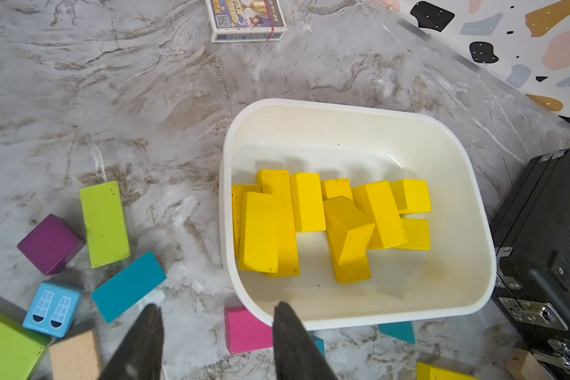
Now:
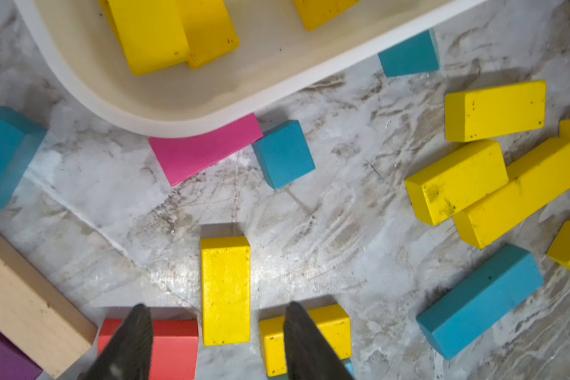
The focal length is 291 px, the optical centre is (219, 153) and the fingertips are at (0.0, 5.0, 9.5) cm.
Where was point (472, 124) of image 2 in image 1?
out of view
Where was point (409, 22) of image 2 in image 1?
[401, 313]
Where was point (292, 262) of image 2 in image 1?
out of view
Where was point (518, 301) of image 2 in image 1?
out of view
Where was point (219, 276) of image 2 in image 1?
out of view
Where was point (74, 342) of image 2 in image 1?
out of view
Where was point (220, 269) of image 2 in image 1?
out of view
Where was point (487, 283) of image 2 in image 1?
out of view
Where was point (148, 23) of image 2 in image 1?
[262, 247]
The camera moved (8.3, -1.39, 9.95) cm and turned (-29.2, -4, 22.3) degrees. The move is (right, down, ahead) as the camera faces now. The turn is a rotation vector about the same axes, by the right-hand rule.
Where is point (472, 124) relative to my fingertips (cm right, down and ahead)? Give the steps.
Match in image 1: out of view, so can't triangulate
Estimated depth ≈ 18.5 cm
Right of the camera = (x - centre x) × depth / focal length = (472 - 219) × 18.5 / 291 = 16.1 cm
Down from the camera = (y - centre y) × depth / focal length = (124 - 153) × 18.5 / 291 = -1.8 cm
From the fingertips = (right, down, depth) - fingertips = (16.1, -1.8, 18.5) - (0.0, 5.0, 9.5) = (16.1, -6.8, 9.0) cm
Would closing now pinch that exact spot? no
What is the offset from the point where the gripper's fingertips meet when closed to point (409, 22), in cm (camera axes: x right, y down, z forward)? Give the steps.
Match in image 1: (401, 313)
Lens distortion: small, but non-square pixels can throw off triangulation
Estimated depth ≈ 11.7 cm
Right of the camera ≈ 7.7 cm
Down from the camera ≈ -4.9 cm
From the fingertips = (right, down, depth) - fingertips = (7.7, -4.9, 11.7) - (0.0, 5.0, 9.5) = (7.7, -9.9, 2.2) cm
Would closing now pinch that exact spot? no
